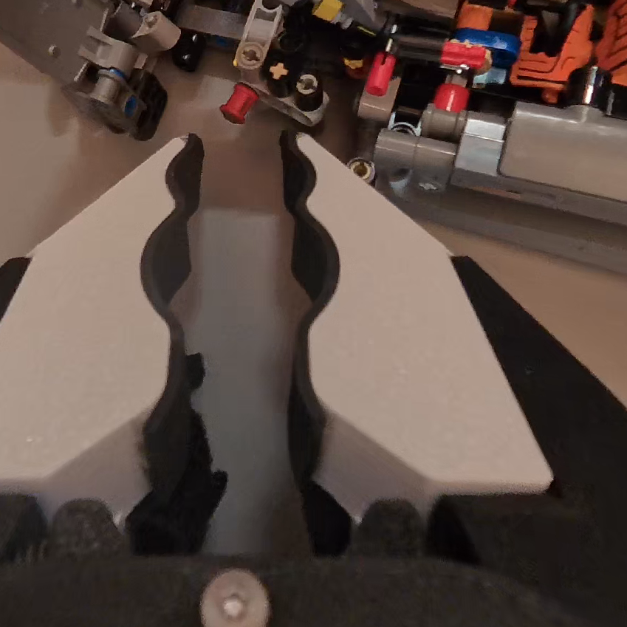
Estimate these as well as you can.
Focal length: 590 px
1. Pixel (465, 357) — depth?
Measured from the camera, pixel (465, 357) is 0.083 m away.
2. How far away does pixel (584, 83) sit from the point where this was shot?
Relative to the camera, pixel (584, 83) sits at a depth of 0.114 m.
3. If I drew a straight line from pixel (187, 561) to pixel (556, 454), how long would it be?
The distance separating pixel (187, 561) and pixel (556, 454) is roughly 0.042 m.
4. Camera distance of pixel (38, 198)?
Measured from the camera, pixel (38, 198) is 0.164 m away.
5. So how far away from us is pixel (556, 454) in this picture?
Pixel (556, 454) lies at roughly 0.074 m from the camera.
6. Work out whether pixel (253, 514) or pixel (126, 488) is the more distant one.
Comparing pixel (253, 514) with pixel (126, 488), the object at greater depth is pixel (253, 514).
